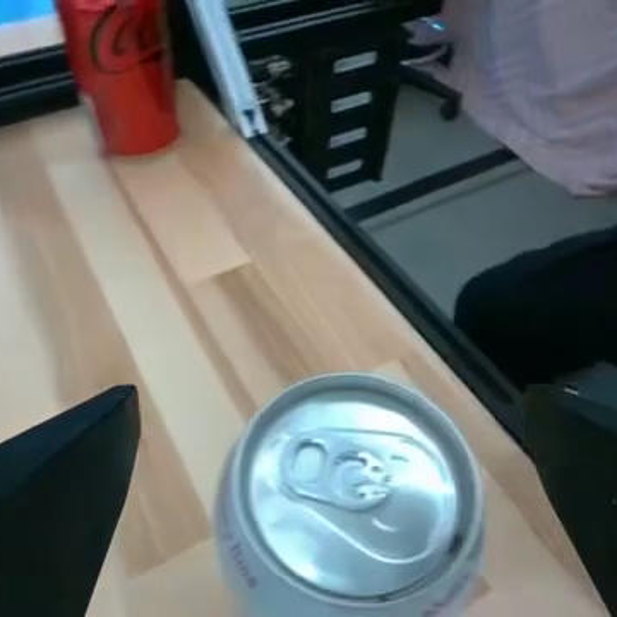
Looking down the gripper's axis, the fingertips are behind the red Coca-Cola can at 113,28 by 0.270 m.
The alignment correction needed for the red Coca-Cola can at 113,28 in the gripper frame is 0.110 m left and 0.104 m up.
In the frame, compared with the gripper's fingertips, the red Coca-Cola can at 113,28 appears higher.
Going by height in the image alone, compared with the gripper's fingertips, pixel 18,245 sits higher.
